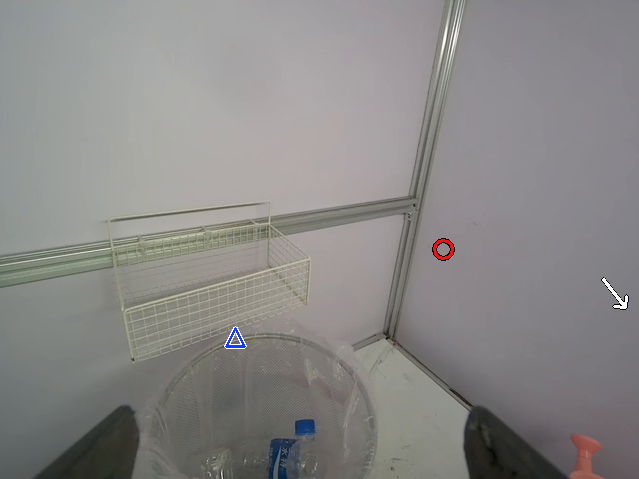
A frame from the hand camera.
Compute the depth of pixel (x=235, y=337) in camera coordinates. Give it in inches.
It's about 19.3 inches away.
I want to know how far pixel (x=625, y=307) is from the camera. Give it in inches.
About 22.7 inches from the camera.
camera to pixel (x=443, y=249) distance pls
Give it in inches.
The camera is 33.1 inches from pixel (x=443, y=249).
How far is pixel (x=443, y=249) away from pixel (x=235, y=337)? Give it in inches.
Roughly 22.7 inches.
